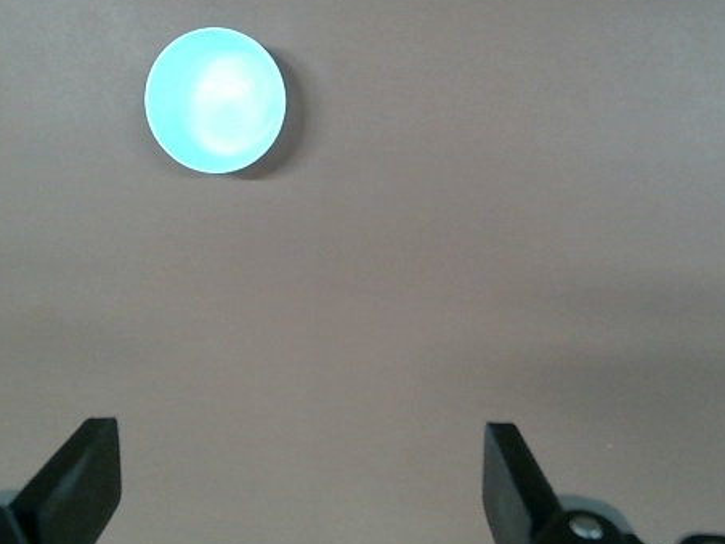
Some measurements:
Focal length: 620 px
the blue bowl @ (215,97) ahead of fingertips along the tool axis: 409 millimeters.
pre-approach end effector alignment for the blue bowl: Left 105 millimeters, then up 114 millimeters.
